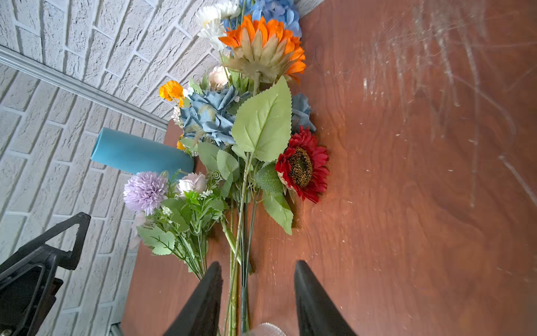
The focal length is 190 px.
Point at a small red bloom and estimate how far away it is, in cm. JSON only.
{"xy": [303, 172], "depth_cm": 24.0}
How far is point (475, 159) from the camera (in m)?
0.161
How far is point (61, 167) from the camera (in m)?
0.617
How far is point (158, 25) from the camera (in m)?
0.412
